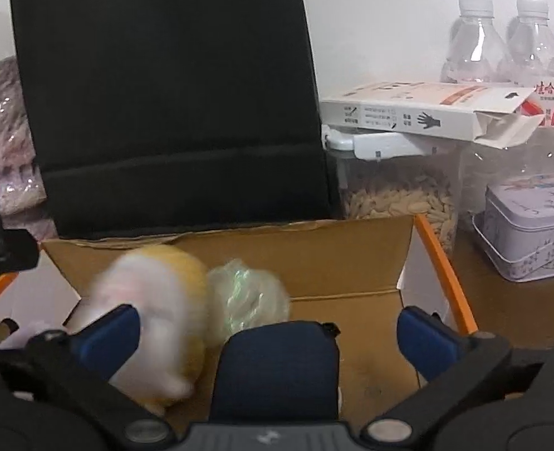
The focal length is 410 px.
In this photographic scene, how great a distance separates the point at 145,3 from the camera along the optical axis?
0.846ft

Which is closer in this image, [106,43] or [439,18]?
[106,43]

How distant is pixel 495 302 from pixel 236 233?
0.209m

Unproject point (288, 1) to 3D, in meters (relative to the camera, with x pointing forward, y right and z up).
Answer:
(0.241, 0.008, 0.145)

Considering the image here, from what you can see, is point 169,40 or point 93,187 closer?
point 169,40

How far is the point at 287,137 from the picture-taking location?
29.0cm

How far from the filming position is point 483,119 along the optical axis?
0.777ft

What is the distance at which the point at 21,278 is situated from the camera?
0.299 meters

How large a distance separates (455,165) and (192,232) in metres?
0.215

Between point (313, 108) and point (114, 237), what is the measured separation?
0.202 meters

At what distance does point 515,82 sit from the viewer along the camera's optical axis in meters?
0.318

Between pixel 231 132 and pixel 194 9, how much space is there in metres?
0.094

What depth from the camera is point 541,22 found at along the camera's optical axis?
0.979 ft

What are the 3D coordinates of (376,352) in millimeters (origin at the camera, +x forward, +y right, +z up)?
(269, 68, -87)

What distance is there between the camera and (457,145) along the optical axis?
279mm

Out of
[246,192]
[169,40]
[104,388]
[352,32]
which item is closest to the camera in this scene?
[104,388]

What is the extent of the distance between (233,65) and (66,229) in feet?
0.726

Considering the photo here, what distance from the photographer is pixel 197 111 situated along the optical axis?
0.957 feet

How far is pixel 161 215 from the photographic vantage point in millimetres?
336

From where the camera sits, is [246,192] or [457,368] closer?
[457,368]

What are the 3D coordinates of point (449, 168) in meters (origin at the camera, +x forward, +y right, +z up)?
(0.298, 0.134, 0.043)

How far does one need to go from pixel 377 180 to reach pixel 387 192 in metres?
0.013

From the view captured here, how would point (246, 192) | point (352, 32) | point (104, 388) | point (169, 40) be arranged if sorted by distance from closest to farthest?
point (104, 388) → point (169, 40) → point (246, 192) → point (352, 32)
